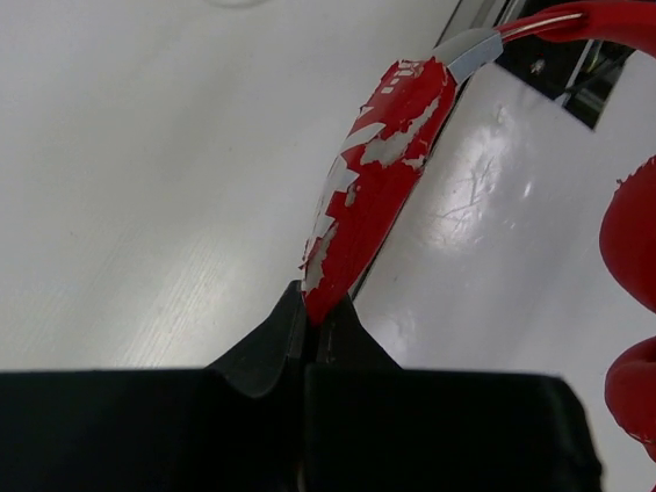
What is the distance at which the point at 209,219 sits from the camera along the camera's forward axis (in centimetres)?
38.2

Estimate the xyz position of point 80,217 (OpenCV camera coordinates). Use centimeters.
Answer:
(-19.9, -2.3, 36.9)

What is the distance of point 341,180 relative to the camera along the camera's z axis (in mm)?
107

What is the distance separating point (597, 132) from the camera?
0.424 meters

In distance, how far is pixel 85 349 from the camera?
366mm

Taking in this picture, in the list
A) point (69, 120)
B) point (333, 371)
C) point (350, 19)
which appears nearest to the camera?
point (333, 371)

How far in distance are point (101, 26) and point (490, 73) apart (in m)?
0.340

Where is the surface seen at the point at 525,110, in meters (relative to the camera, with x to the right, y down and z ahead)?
(0.183, -0.125, 0.415)

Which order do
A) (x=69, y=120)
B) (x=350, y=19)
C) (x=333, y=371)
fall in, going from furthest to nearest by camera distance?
(x=350, y=19), (x=69, y=120), (x=333, y=371)

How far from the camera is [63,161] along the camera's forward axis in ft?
1.213

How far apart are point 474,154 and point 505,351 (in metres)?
0.178

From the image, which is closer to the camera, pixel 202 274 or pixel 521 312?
pixel 202 274

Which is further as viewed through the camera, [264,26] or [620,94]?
[620,94]

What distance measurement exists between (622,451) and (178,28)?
1.810 feet

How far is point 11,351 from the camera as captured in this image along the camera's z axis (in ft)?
1.177

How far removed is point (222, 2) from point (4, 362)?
1.123 ft

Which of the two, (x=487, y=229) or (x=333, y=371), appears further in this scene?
(x=487, y=229)

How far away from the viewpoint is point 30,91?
0.369m

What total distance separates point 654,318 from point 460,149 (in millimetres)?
249

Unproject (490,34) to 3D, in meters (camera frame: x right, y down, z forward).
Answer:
(0.041, -0.053, 0.112)

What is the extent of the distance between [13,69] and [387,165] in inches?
15.55

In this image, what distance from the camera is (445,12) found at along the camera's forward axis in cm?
41.6

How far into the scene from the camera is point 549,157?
1.366 feet
